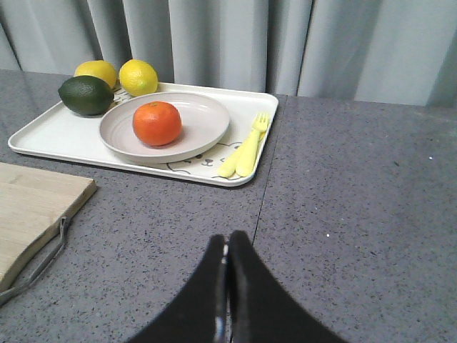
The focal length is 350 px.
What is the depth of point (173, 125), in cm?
50.1
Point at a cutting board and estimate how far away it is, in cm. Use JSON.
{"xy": [36, 196], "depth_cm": 42.3}
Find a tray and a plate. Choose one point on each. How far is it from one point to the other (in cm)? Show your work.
Tray: pixel (62, 135), depth ≈ 56.1 cm
Plate: pixel (205, 118), depth ≈ 58.8 cm
Difference across the image ≈ 22.6 cm
Depth difference = 58.8 - 56.1 = 2.7 cm
Distance = sqrt(difference across the image^2 + depth difference^2) = sqrt(22.6^2 + 2.7^2) = 22.8 cm
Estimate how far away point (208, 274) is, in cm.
8.6
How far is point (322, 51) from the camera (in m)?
0.62
